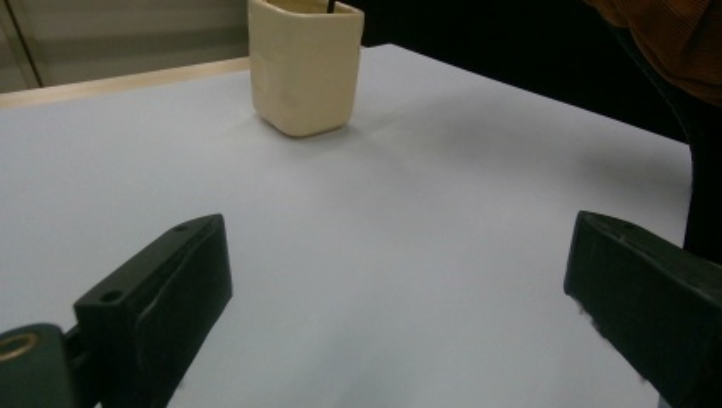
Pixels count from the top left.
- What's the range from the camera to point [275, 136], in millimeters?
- Somewhere near 349 mm.
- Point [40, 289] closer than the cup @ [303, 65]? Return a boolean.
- true
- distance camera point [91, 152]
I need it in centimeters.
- It's 29 cm away.
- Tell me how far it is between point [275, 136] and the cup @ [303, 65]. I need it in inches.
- The distance is about 3 in.
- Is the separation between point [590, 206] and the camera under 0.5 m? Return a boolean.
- true
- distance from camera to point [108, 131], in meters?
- Around 0.32 m.
